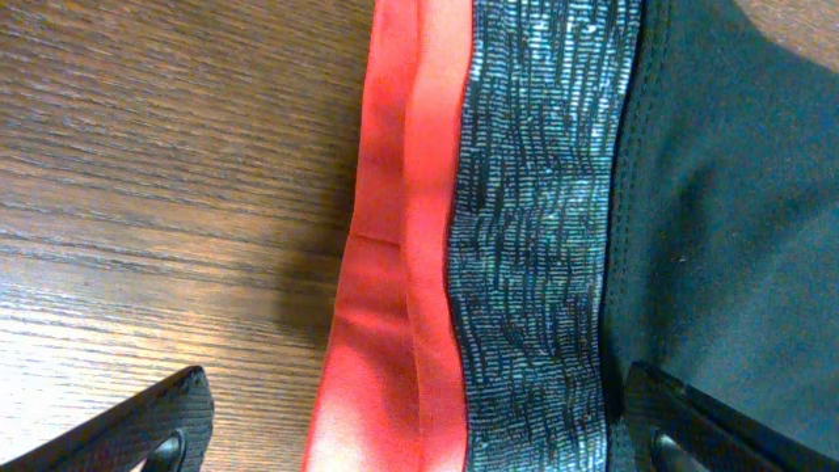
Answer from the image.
> What's the horizontal offset of the grey waistband located at (538,236) from the tool tip in this view, in centimetres? A rough figure will do. Tell me briefly.
Estimate: 3 centimetres to the right.
> Checking: how far is the grey waistband located at (538,236) from my camera right now, in centimetres? A rough figure will do. Tell me briefly.
Roughly 11 centimetres from the viewpoint.
